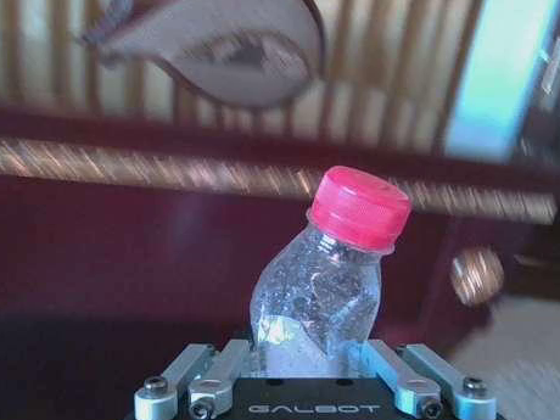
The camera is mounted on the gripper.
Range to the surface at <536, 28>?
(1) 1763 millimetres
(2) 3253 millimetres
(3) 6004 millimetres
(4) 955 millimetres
(1) 1763 millimetres
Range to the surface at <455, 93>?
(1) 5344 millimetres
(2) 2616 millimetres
(2) 2616 millimetres
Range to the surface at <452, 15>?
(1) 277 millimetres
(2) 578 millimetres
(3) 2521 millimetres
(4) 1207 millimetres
(3) 2521 millimetres
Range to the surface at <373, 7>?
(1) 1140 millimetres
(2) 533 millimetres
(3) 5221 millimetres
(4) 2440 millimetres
(4) 2440 millimetres
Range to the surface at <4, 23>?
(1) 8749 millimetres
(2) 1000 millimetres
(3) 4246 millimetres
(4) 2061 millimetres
(4) 2061 millimetres
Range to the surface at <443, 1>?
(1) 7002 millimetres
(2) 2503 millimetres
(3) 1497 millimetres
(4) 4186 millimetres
(2) 2503 millimetres
